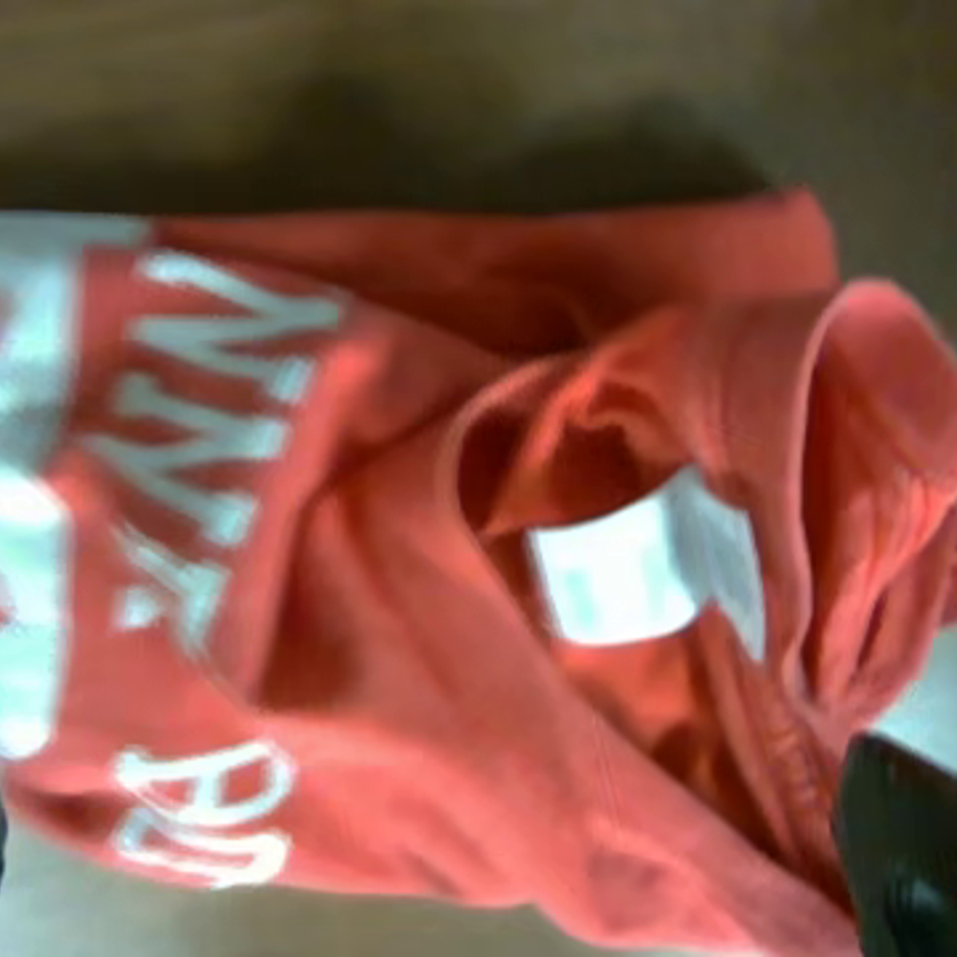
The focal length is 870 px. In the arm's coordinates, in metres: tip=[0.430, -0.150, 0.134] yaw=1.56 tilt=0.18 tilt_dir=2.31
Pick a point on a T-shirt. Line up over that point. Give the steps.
T-shirt: pixel (461, 546)
Where the gripper would land: (361, 480)
Gap right in the image ~ 0.020 m
Gap up in the image ~ -0.012 m
Image right, in the arm's axes = (cos(yaw), sin(yaw)) = (cos(1.56), sin(1.56)) = (0.011, 1.000)
Image up, in the arm's axes = (-sin(yaw), cos(yaw)) = (-1.000, 0.011)
Move = gap right * image right + gap up * image up = 0.020 * (0.011, 1.000) + (-0.012) * (-1.000, 0.011) = (0.012, 0.020) m
Goal = tip + move = (0.430, -0.150) + (0.012, 0.020) = (0.442, -0.130) m
Distance to move = sqrt(0.012**2 + 0.020**2) = 0.023 m
Already lined up (within 0.02 m)? 0.023 >= 0.02, so no
